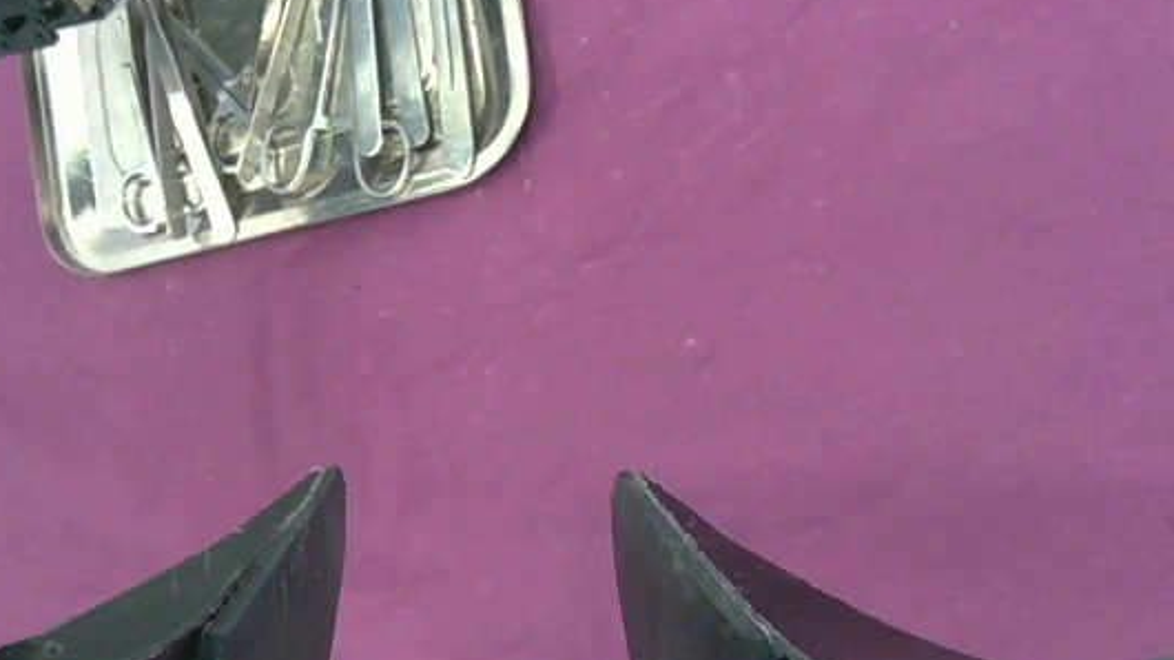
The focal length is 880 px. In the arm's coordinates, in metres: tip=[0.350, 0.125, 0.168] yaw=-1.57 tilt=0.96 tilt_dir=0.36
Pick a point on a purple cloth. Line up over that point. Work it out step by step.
Purple cloth: at (814, 253)
Spot straight below the gripper: (688, 441)
Error right in the picture ≈ 0.039 m
Error up in the picture ≈ 0.058 m
Picture right, in the arm's axes = (cos(yaw), sin(yaw)) = (cos(-1.57), sin(-1.57)) = (0.001, -1.000)
Picture up, in the arm's axes = (-sin(yaw), cos(yaw)) = (1.000, 0.001)
Move = error right × picture right + error up × picture up = 0.039 × (0.001, -1.000) + 0.058 × (1.000, 0.001) = (0.058, -0.039) m
New position = tip + move = (0.350, 0.125) + (0.058, -0.039) = (0.408, 0.086) m
Length of the move = √(0.058² + (-0.039)²) = 0.070 m
Lined up already (within 0.02 m)? 0.070 ≥ 0.02, so no
